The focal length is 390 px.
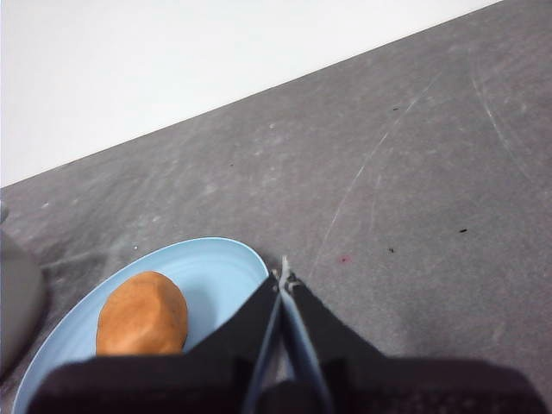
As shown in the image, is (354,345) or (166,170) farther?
(166,170)

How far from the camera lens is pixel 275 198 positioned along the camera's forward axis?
0.412 metres

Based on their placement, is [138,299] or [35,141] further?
[35,141]

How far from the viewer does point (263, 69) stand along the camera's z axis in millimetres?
722

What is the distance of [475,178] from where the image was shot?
0.319 m

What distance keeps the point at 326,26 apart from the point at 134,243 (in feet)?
1.602

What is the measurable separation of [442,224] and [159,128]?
65.0 centimetres

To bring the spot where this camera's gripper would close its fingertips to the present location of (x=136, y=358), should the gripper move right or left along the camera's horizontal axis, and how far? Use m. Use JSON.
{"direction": "left", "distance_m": 0.021}

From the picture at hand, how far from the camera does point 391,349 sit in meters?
0.229

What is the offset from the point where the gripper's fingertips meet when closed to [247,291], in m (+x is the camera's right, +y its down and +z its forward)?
(-0.027, 0.041, 0.171)

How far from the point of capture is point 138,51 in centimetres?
71.2

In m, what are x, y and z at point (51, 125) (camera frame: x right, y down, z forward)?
(-0.475, -0.165, 0.802)

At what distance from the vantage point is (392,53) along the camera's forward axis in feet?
2.106

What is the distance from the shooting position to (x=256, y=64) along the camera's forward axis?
717 millimetres

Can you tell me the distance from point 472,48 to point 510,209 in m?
0.342

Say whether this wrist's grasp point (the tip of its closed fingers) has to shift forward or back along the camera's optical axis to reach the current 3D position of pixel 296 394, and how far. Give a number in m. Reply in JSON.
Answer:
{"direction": "back", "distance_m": 0.064}

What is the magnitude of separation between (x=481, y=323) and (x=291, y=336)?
0.166m

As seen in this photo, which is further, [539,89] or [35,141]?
[35,141]

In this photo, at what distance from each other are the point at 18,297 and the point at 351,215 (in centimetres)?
30.4

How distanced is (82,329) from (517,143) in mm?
403

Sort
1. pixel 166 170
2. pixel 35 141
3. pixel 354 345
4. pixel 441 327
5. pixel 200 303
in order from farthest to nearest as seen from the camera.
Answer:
pixel 35 141, pixel 166 170, pixel 200 303, pixel 441 327, pixel 354 345

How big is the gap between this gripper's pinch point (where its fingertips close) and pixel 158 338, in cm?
14.8

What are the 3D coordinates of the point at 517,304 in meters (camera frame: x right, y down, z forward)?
(0.134, 0.057, 0.223)

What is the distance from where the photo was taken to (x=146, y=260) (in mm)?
363

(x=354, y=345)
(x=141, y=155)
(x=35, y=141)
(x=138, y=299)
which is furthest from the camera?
(x=35, y=141)

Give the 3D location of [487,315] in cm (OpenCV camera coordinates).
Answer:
(11.8, 6.3, 22.4)

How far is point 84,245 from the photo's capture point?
488 mm
